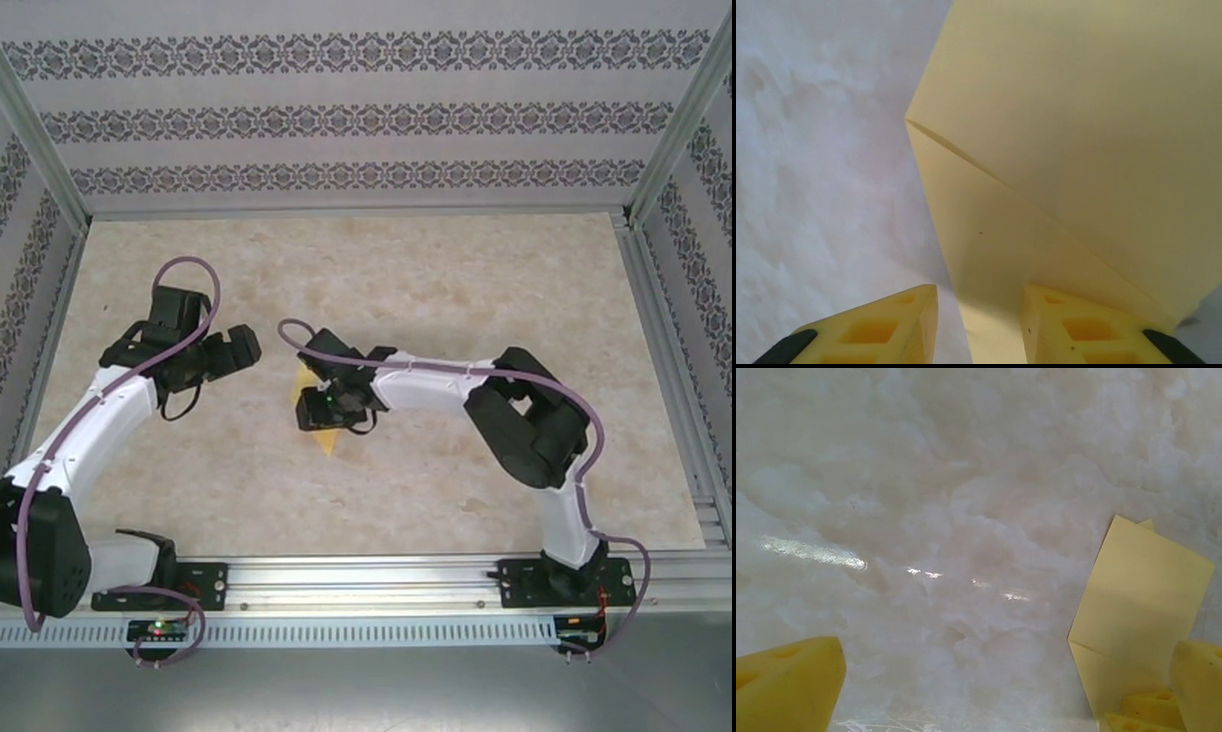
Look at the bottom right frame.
Fingertips to the paper at 1139,607: how far?
19.1 cm

